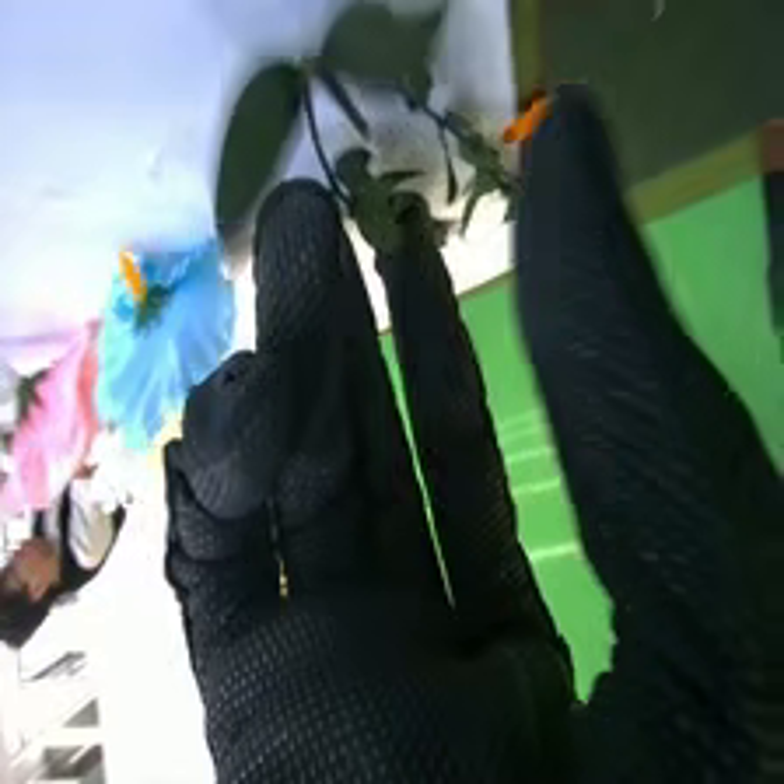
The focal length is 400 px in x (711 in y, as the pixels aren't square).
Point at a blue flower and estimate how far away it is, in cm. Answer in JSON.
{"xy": [173, 351], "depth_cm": 11.2}
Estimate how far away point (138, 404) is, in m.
0.12
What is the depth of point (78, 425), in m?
0.14
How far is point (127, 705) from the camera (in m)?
2.74
